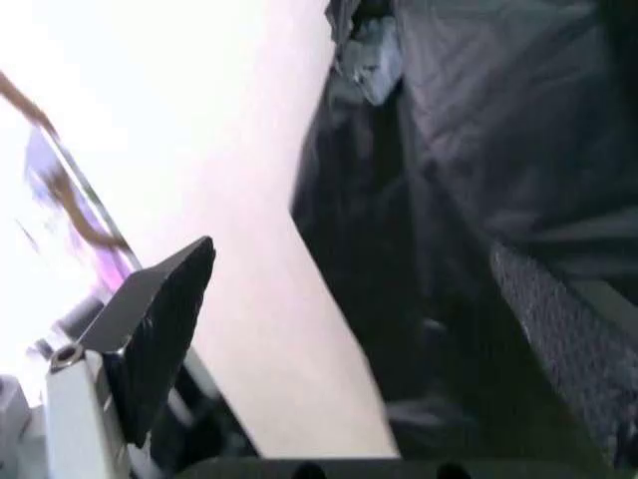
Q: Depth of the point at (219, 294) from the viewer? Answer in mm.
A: The depth is 586 millimetres.
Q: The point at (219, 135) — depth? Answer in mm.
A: Looks like 454 millimetres.
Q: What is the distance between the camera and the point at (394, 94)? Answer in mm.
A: Its depth is about 280 millimetres.
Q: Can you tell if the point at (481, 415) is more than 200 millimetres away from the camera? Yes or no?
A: Yes
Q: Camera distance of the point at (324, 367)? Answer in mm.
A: I'd estimate 521 millimetres.
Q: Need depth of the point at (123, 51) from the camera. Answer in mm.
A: Roughly 480 millimetres from the viewpoint.
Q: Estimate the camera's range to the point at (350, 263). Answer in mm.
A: Roughly 355 millimetres from the viewpoint.
